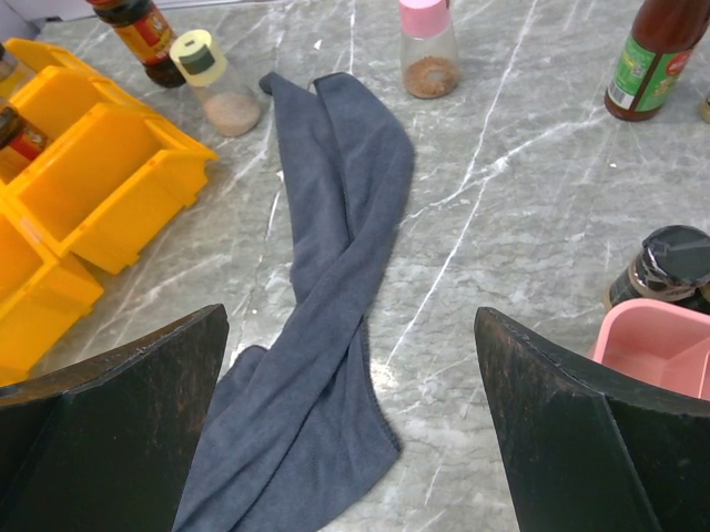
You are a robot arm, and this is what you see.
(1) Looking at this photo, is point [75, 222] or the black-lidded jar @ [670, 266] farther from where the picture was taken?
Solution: point [75, 222]
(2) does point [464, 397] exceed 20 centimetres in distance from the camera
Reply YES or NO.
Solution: YES
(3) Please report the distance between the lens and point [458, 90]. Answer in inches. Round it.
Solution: 19 inches
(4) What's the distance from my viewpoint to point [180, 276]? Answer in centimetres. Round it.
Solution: 46 centimetres
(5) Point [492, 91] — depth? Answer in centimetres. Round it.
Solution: 47 centimetres
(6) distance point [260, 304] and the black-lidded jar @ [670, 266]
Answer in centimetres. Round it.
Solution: 33 centimetres
